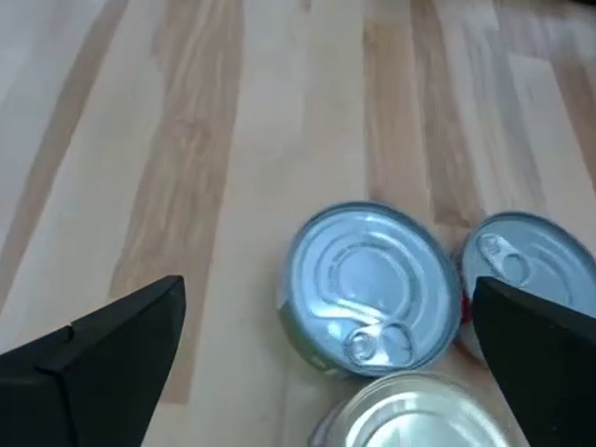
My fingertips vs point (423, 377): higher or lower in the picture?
higher
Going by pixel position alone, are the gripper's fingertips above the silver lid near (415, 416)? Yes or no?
yes
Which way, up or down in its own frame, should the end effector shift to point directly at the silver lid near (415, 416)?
down
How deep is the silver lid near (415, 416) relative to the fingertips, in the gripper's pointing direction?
~0.026 m
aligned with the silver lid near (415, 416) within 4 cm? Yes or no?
no
